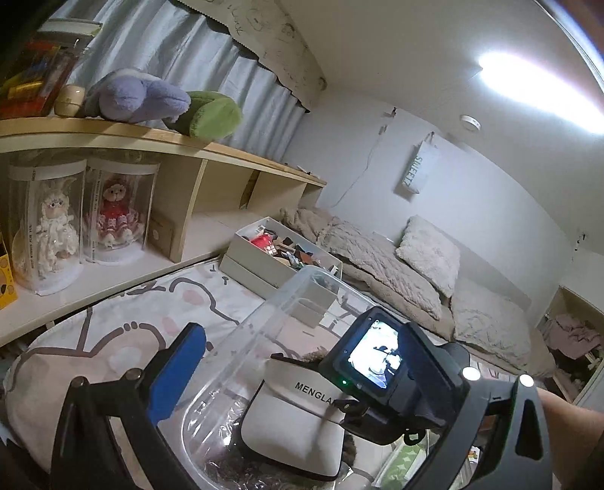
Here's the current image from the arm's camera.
distance from camera to the surface at (x=462, y=151)? (in cm) A rough figure will do.
Answer:
Approx. 103 cm.
distance from camera to the surface at (x=462, y=283)? (in cm) A rough figure will do.
Answer:
Approx. 108 cm.
distance from camera to the surface at (x=215, y=133)? (in cm) A rough figure will do.
Answer:
Approx. 35 cm.
distance from camera to the surface at (x=442, y=160)? (in cm) A rough figure will do.
Answer:
Approx. 109 cm.
distance from camera to the surface at (x=454, y=319)? (in cm) A rough figure will do.
Answer:
Approx. 93 cm.
distance from camera to the surface at (x=164, y=247)? (in cm) A rough figure will do.
Answer:
Approx. 48 cm.
The surface at (x=178, y=225) — depth? (in cm) A rough figure will do.
Answer:
Approx. 46 cm.
